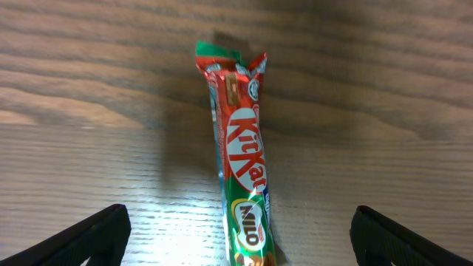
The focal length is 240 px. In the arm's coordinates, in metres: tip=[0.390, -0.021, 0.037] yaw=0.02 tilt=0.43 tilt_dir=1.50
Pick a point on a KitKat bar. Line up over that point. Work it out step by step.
KitKat bar: at (233, 77)
Going straight down, the gripper lands at: (234, 204)
Error right in the image ≈ -0.001 m
Error up in the image ≈ 0.059 m
Image right, in the arm's axes = (cos(yaw), sin(yaw)) = (cos(0.02), sin(0.02)) = (1.000, 0.020)
Image up, in the arm's axes = (-sin(yaw), cos(yaw)) = (-0.020, 1.000)
Move = error right × image right + error up × image up = -0.001 × (1.000, 0.020) + 0.059 × (-0.020, 1.000) = (-0.002, 0.059) m
Target = tip + move = (0.390, -0.021) + (-0.002, 0.059) = (0.388, 0.038) m
Length of the move = √((-0.002)² + 0.059²) = 0.059 m
Lined up to begin with (within 0.02 m)? 0.059 ≥ 0.02, so no
